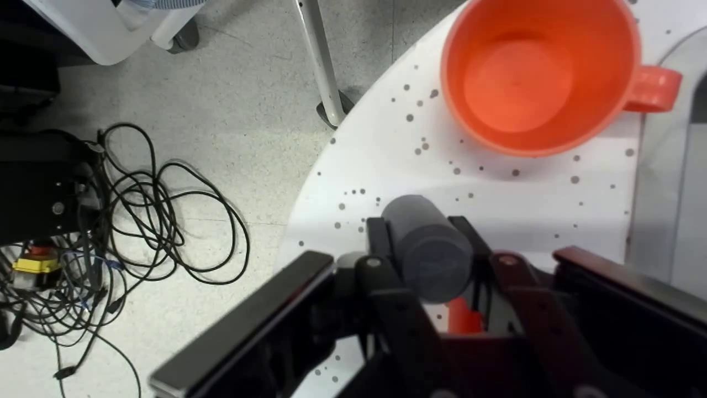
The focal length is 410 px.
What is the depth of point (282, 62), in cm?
77.2
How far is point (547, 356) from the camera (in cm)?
8.1
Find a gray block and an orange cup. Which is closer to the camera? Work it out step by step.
Gray block: pixel (436, 260), depth ≈ 13.2 cm
Orange cup: pixel (525, 77), depth ≈ 16.4 cm
Comparison: 13.2 < 16.4
Answer: gray block
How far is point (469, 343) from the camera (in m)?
0.10
